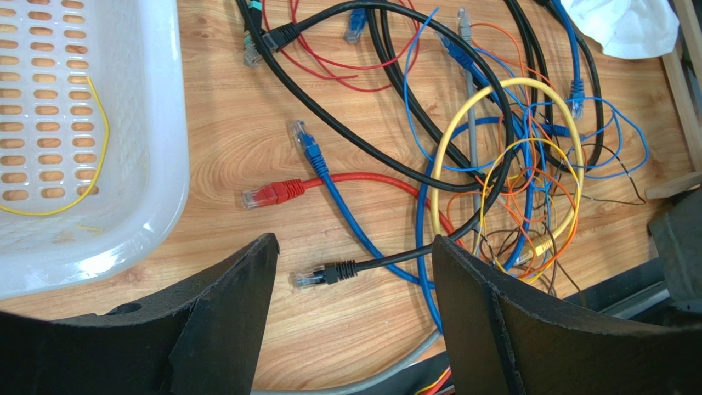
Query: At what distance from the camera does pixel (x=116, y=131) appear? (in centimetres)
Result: 20.8 cm
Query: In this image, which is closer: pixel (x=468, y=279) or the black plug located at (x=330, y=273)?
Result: Pixel (x=468, y=279)
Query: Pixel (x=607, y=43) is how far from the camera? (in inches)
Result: 17.0 in
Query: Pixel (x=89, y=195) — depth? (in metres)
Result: 0.204 m
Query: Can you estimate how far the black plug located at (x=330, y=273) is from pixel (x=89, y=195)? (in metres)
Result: 0.152 m
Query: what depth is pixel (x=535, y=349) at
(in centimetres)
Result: 6.4 cm
